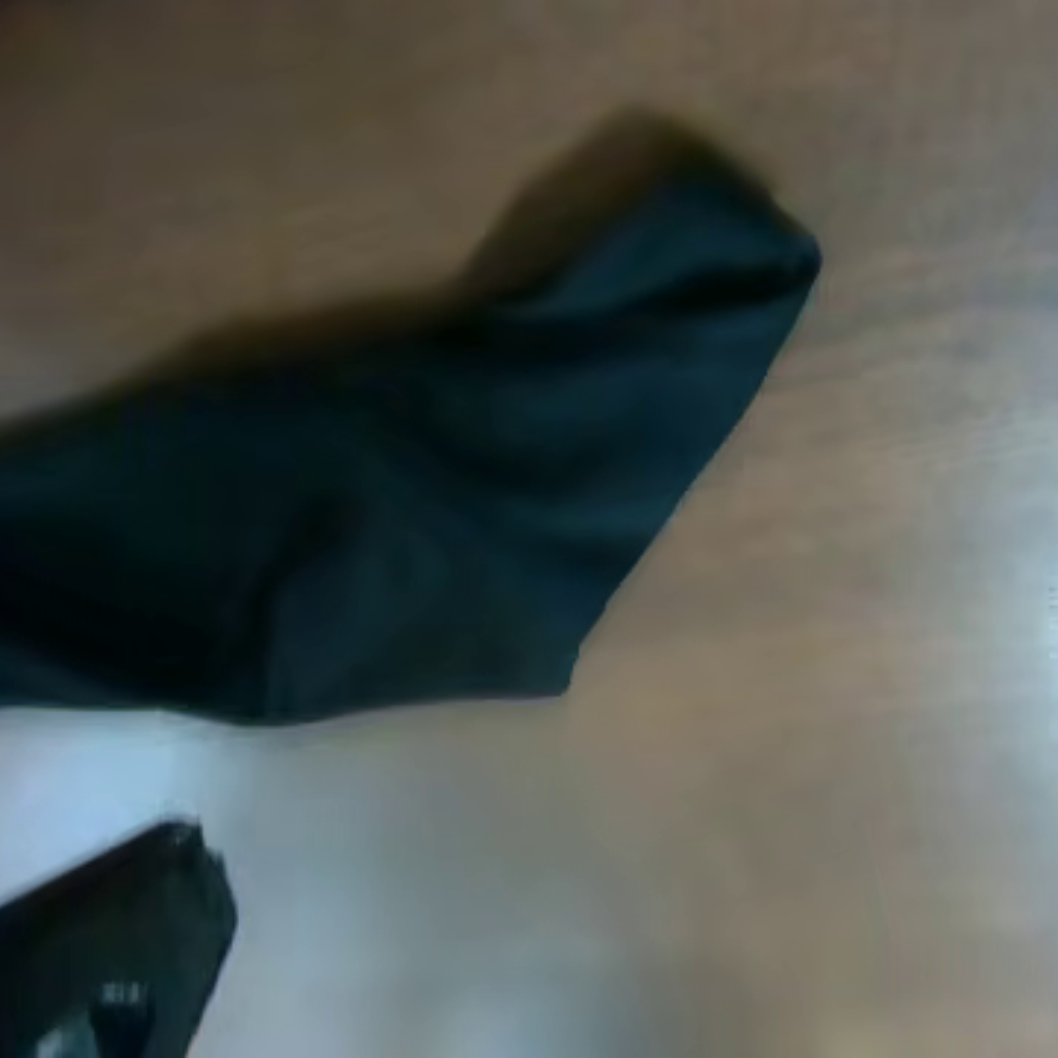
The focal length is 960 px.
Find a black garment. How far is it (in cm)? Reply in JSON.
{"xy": [330, 533], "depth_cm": 24.6}
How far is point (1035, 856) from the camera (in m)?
0.279
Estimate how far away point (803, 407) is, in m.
0.230
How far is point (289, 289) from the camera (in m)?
0.233
